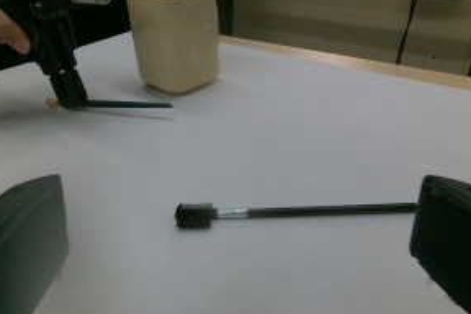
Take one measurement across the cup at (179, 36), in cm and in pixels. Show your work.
Real size ≈ 9.7 cm
Edges: (135, 44), (217, 31)
Size in the image = √((217 - 135)² + (44 - 31)²) = 83 px
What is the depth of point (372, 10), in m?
1.346
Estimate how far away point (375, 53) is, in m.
1.411
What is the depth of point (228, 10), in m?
1.374
